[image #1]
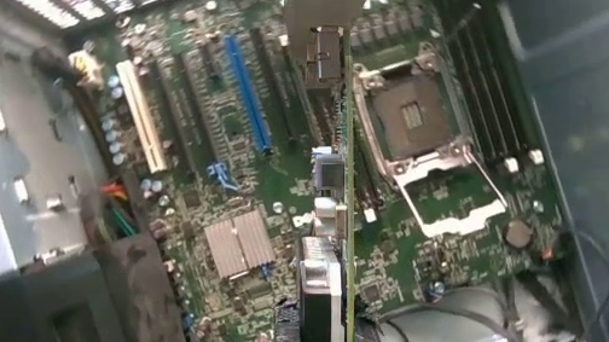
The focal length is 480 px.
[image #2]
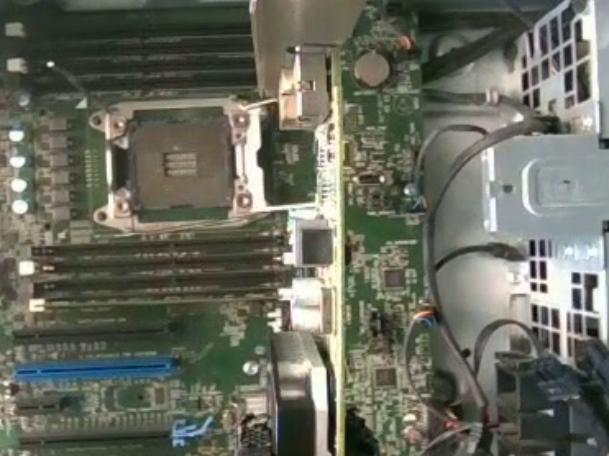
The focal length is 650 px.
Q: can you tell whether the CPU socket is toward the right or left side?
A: Left.
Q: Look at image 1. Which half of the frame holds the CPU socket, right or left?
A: Right.
